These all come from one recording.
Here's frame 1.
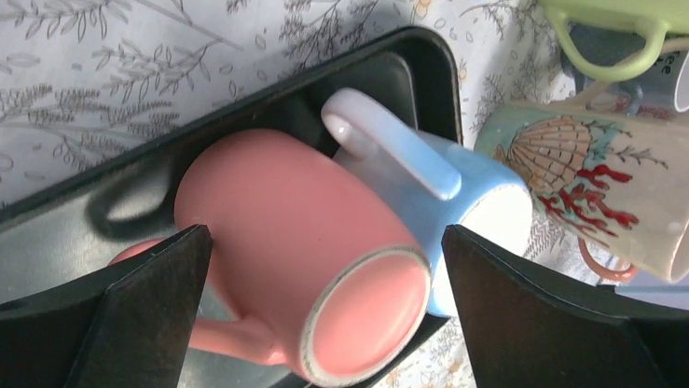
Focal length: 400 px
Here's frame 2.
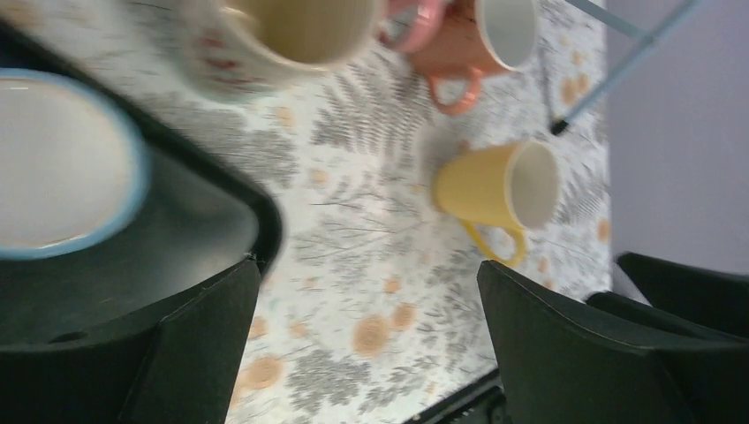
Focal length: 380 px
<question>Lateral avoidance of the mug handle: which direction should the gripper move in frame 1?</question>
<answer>left</answer>
